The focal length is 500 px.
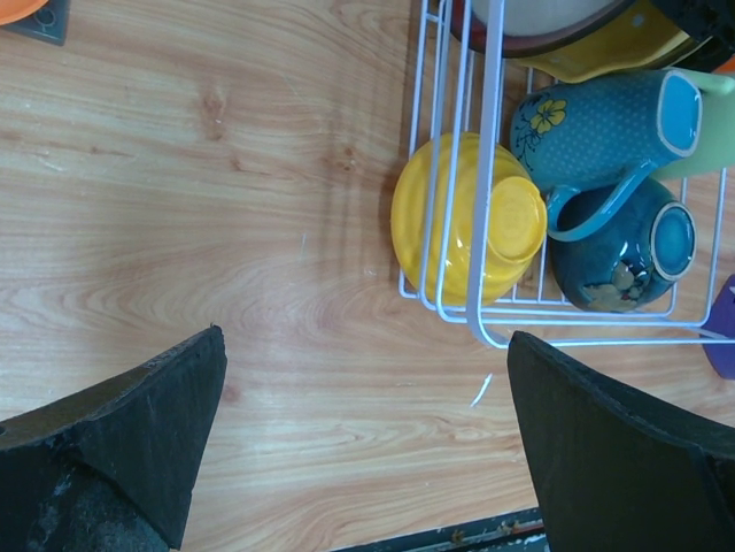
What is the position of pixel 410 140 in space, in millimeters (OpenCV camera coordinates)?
(31, -99, 364)

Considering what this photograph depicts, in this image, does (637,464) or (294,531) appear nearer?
(637,464)

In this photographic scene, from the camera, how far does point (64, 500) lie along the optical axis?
70 millimetres

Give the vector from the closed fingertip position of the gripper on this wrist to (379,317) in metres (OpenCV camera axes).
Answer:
(0.009, 0.011, 0.209)

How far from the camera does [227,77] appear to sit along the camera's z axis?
300 mm

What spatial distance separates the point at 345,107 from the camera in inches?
13.35

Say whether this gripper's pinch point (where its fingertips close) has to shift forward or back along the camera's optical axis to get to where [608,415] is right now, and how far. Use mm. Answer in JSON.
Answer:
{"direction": "back", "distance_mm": 62}

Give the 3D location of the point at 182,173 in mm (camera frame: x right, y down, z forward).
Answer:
(-108, -60, 290)

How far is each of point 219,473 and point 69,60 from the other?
0.249m

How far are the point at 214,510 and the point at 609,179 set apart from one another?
0.338 metres

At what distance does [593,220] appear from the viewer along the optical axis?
337 mm

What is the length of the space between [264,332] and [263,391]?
38 millimetres

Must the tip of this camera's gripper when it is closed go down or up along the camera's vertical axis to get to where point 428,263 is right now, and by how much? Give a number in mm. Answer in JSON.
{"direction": "up", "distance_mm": 26}

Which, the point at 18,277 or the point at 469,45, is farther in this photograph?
the point at 469,45

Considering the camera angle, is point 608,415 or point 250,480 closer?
point 608,415

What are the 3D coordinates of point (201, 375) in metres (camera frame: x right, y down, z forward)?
(-0.043, 0.026, 0.128)

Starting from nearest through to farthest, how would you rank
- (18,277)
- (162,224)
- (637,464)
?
1. (637,464)
2. (18,277)
3. (162,224)

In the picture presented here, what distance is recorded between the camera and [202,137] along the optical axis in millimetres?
295

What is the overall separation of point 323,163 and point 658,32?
21.8cm

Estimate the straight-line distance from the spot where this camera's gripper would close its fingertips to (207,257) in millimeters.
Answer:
180

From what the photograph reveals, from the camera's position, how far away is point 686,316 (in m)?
0.554

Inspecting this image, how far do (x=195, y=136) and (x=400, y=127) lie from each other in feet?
0.475

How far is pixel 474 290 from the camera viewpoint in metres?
0.255

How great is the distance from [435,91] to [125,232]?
0.240 m

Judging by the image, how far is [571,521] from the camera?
0.103 meters

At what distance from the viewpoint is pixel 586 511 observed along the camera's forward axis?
0.096m

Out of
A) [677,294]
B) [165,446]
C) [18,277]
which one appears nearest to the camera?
[165,446]
